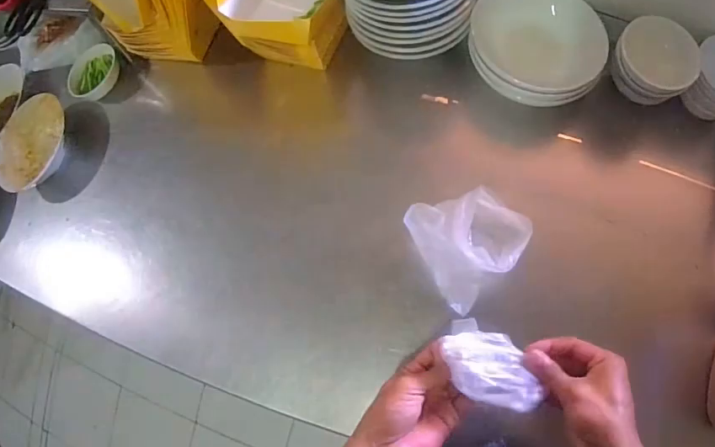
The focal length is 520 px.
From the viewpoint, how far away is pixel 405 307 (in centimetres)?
57.8

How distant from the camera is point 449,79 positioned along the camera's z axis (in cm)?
66.0

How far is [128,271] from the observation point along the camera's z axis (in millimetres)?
647

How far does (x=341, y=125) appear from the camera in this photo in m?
0.655

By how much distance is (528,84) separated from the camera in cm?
57.7

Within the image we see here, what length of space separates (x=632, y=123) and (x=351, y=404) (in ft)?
1.754

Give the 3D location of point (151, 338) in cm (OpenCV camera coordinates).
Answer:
(-27.0, 14.0, 61.8)

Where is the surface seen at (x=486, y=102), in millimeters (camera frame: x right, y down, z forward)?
(166, -162, 656)

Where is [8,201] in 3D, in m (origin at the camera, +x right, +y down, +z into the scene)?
(-0.597, -0.049, 0.726)

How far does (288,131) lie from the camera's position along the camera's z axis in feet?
2.189

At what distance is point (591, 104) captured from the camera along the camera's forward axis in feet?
2.160

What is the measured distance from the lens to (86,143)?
0.719m

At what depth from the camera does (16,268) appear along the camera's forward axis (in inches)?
27.00
